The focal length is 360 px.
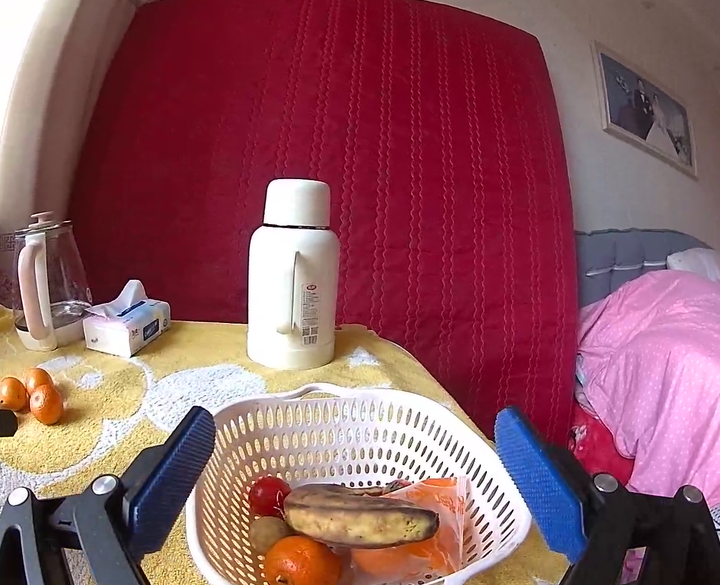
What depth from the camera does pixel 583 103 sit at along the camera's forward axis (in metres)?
1.419

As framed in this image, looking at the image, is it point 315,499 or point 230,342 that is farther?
point 230,342

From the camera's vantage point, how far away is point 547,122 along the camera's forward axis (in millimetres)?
1118

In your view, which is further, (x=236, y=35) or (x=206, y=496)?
(x=236, y=35)

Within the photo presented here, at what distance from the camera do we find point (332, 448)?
24.5 centimetres

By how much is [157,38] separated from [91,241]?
2.774 feet

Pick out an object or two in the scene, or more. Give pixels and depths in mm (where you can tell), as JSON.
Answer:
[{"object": "small red fruit", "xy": [268, 496], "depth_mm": 195}, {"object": "banana", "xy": [360, 516], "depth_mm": 136}, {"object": "pink bed", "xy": [689, 371]}, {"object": "white slotted basket", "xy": [355, 428], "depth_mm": 252}]

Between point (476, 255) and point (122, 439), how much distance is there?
0.995 metres

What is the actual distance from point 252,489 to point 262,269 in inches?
11.59

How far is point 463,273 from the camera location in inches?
40.11

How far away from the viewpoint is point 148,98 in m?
0.948

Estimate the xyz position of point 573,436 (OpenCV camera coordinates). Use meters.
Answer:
(0.756, 0.492, 1.005)

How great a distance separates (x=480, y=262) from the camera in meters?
1.027

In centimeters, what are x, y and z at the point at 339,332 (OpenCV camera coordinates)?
(-3.4, 6.6, 58.2)

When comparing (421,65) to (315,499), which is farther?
(421,65)

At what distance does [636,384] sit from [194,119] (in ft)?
5.289

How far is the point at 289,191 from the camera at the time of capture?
0.438 metres

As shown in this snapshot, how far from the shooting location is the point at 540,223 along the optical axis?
41.88 inches
